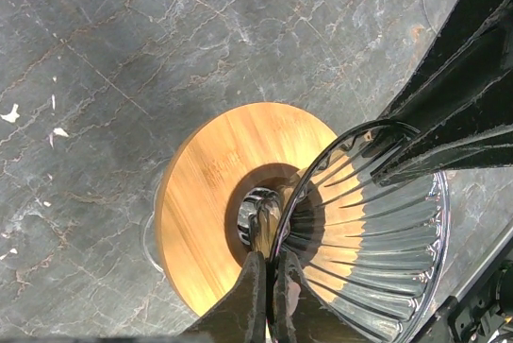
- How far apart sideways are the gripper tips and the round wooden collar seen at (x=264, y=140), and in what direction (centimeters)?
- From here, 0.4 centimeters to the left.
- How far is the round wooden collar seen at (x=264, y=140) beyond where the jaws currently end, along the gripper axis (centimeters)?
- About 7.4 centimeters.
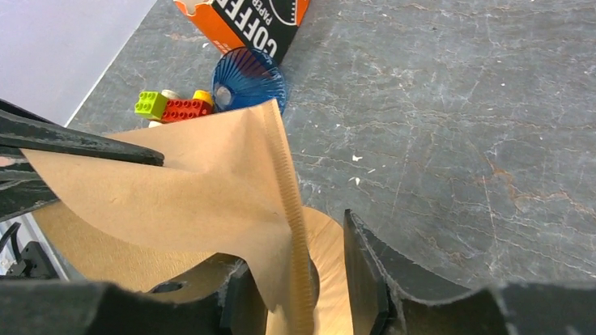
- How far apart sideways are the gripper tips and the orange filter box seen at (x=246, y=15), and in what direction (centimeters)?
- From here, 6.9 centimeters to the left.
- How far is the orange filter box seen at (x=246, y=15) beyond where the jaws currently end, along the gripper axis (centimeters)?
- About 29.2 centimeters.
